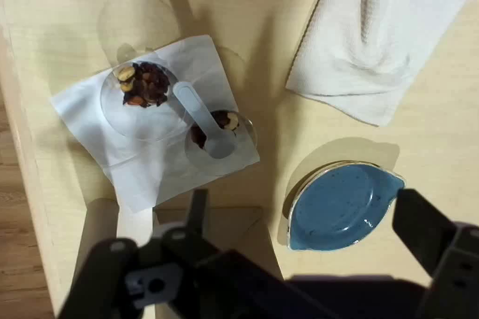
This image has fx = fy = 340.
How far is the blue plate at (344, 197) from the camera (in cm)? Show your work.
Actual size ≈ 18.0 cm
Edges: (310, 249), (369, 163)
Size in the image = √((369 − 310)² + (249 − 163)²) = 104 px
Distance = focal length × actual size ÷ size in the image = 340 × 18.0 ÷ 104 = 58.8 cm
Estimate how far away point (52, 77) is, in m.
0.393
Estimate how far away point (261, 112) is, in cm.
47.7
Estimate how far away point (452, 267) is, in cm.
9.2
